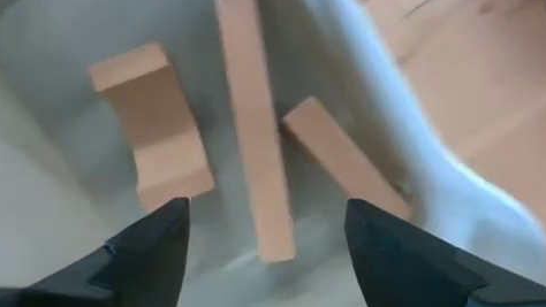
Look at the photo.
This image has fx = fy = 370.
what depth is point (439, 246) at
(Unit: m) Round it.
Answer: Maybe 0.08 meters.
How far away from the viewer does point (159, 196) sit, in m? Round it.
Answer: 0.14 meters, roughly.
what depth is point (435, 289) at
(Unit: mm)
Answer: Close to 70 millimeters.
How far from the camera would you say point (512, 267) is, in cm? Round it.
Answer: 11 centimeters from the camera.
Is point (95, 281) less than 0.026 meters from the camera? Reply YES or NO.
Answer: NO
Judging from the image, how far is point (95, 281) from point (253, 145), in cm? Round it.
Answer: The distance is about 9 centimeters.
